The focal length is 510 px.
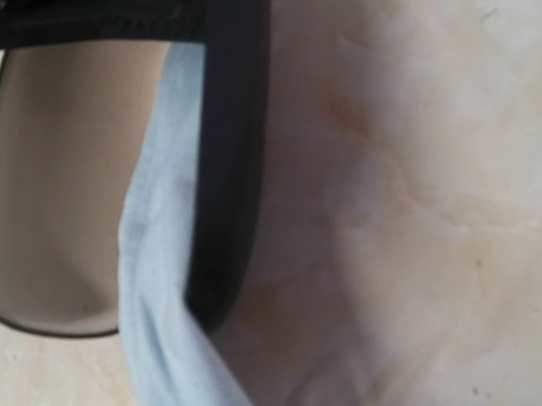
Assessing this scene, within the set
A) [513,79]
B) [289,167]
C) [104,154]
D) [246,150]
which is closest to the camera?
[246,150]

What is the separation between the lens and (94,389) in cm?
15.4

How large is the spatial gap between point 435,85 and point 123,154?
0.340 feet

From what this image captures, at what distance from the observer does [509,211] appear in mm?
109

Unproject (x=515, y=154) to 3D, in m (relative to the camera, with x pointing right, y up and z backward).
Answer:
(0.057, 0.011, -0.111)

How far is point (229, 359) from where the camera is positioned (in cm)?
13.3

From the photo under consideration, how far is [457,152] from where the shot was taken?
0.119 m

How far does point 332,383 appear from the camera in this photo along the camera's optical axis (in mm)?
117

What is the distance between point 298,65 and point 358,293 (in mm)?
72

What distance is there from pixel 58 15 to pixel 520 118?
119 millimetres

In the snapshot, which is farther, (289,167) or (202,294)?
(289,167)

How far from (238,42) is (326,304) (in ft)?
0.215

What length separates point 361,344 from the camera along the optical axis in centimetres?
11.6

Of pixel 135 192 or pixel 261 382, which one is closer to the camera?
pixel 261 382

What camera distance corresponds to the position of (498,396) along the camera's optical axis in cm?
9.8

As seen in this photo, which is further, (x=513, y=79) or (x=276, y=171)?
(x=276, y=171)

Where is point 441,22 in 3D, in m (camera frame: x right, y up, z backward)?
(0.047, 0.049, -0.131)

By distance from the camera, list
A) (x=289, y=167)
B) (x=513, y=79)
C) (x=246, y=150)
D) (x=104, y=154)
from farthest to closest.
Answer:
(x=104, y=154), (x=289, y=167), (x=513, y=79), (x=246, y=150)

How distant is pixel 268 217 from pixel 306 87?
0.040 meters

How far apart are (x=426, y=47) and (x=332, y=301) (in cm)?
7.2

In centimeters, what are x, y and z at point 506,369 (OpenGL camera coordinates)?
(5.0, -3.5, -9.9)

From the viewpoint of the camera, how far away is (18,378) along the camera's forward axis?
0.174m

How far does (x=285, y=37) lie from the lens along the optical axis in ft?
0.519
